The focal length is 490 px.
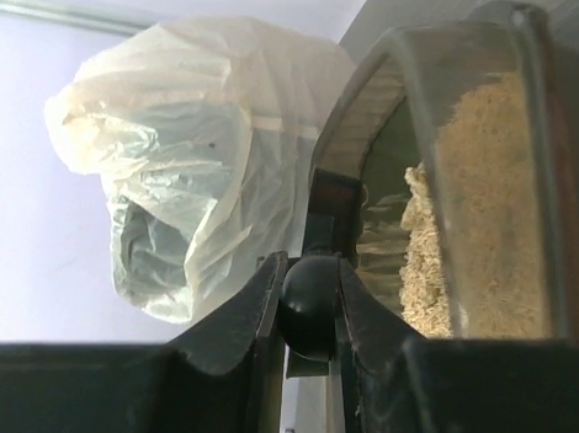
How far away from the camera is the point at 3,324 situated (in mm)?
851

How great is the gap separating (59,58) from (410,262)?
808 millimetres

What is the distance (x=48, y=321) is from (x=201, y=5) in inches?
24.13

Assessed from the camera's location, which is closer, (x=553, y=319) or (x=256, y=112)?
(x=553, y=319)

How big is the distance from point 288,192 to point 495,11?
23.5 centimetres

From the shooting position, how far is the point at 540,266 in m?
0.174

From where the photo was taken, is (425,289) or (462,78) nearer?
(462,78)

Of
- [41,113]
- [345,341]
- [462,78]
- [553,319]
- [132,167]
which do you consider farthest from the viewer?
[41,113]

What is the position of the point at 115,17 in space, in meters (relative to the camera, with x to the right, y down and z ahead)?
(-0.323, -0.370, 0.903)

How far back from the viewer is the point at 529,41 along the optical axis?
0.198 m

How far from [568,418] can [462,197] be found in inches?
6.39

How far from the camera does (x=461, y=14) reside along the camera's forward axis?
405 mm

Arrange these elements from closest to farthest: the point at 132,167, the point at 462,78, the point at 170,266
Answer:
the point at 462,78 < the point at 132,167 < the point at 170,266

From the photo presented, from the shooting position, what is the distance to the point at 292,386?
0.857 meters

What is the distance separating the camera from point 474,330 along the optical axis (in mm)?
174

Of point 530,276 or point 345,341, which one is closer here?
point 345,341

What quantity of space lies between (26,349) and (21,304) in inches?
37.26

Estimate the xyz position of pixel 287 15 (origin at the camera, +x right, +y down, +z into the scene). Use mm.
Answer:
(-3, -352, 837)

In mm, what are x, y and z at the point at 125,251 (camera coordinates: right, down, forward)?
(-144, 31, 434)

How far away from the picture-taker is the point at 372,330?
86 millimetres

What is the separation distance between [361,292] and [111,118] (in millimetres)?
270

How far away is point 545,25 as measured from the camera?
20.1 centimetres

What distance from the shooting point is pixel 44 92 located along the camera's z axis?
2.921ft
